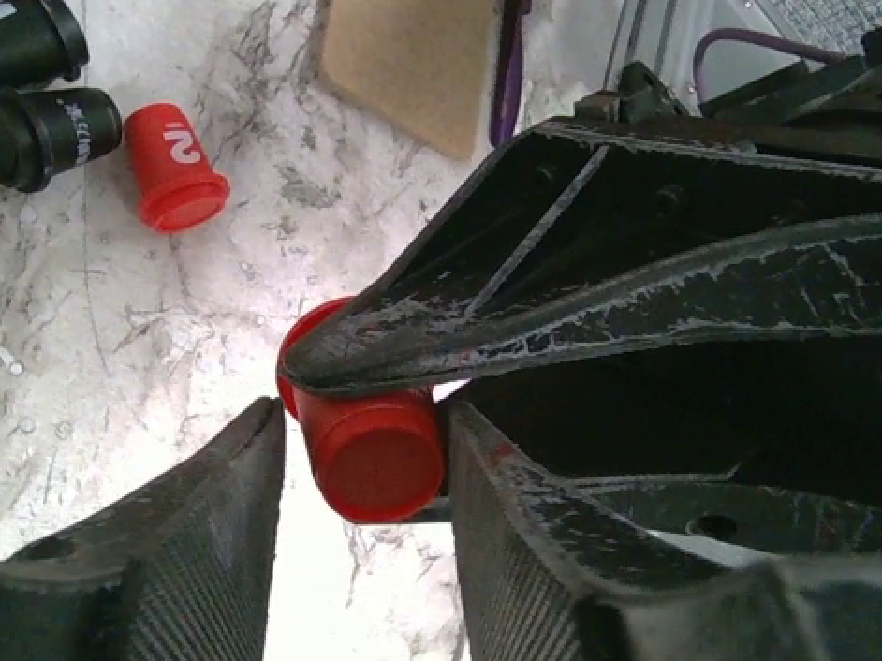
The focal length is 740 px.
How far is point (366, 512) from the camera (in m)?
0.141
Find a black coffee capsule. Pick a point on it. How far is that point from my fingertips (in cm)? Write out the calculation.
Where the fingertips would meet: at (341, 414), depth ≈ 15.0 cm
Black coffee capsule: at (32, 135), depth ≈ 24.3 cm
Ahead = object depth − fingertip depth = 24.3 − 15.0 = 9.3 cm
Right of the fingertips ≈ -10.7 cm
Down from the fingertips ≈ -8.2 cm
Total distance = √(ahead² + right² + down²) = √(9.3² + (-10.7)² + (-8.2)²) = 16.4 cm
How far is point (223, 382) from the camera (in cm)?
30.1
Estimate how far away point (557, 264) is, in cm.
14.5
